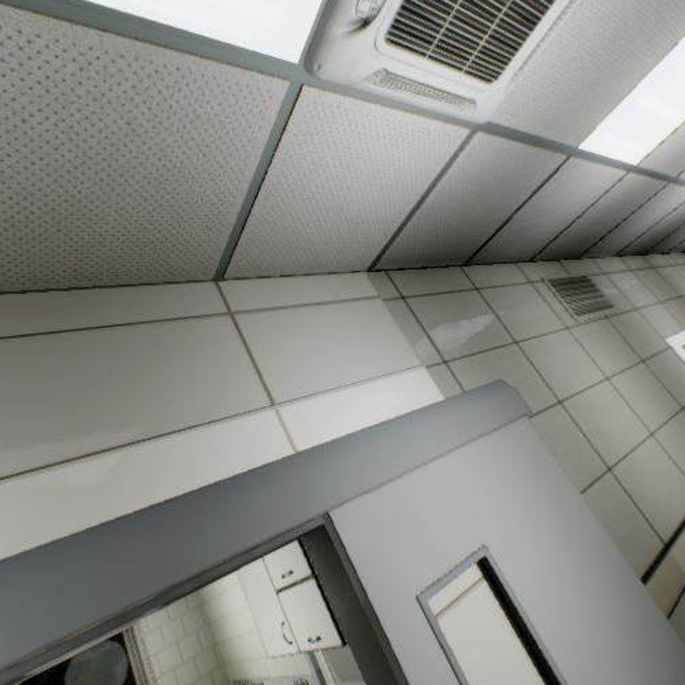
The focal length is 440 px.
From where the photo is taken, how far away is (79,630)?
40.7 inches

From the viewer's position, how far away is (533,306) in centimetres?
358

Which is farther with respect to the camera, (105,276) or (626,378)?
(626,378)

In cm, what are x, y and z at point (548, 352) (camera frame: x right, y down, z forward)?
(151, 7, 327)

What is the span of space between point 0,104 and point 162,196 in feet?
1.67

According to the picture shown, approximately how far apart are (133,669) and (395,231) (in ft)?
19.1

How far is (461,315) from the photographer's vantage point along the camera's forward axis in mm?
2988

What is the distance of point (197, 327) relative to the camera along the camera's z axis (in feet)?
6.21

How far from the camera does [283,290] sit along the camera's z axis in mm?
2290

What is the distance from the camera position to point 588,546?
2.16 meters

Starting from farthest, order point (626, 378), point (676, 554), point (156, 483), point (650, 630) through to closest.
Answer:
point (626, 378)
point (676, 554)
point (650, 630)
point (156, 483)

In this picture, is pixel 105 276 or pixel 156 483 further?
pixel 105 276

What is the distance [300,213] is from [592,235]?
11.3ft

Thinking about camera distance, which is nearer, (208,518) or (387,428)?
(208,518)

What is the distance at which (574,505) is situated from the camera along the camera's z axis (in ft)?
7.50

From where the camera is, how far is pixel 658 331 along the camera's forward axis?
15.2 feet

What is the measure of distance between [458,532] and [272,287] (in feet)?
4.72

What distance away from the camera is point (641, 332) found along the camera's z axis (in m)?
4.39

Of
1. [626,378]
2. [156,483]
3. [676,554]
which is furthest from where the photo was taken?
[626,378]

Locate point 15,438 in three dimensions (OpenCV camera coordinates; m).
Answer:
(-1.02, 0.30, 1.32)

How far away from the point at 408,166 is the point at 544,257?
102 inches

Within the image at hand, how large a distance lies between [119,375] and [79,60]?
0.99 metres

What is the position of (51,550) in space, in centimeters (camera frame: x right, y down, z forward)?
(-78, 56, 113)
